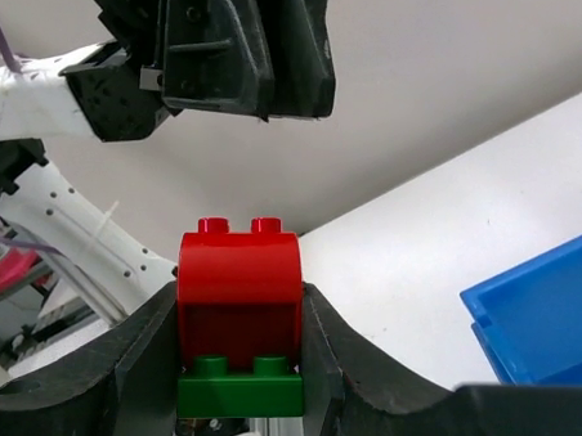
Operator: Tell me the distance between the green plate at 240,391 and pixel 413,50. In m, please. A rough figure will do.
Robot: About 0.71 metres, straight-line.
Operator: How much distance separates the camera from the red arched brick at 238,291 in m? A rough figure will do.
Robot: Depth: 0.13 metres.
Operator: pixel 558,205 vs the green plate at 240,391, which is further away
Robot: Pixel 558,205 is the more distant one.
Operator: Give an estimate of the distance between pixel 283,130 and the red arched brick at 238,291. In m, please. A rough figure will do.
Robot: Just about 0.68 metres.
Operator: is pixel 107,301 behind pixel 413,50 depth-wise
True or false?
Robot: true
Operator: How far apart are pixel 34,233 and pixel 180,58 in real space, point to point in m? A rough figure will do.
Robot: Close to 0.38 metres.
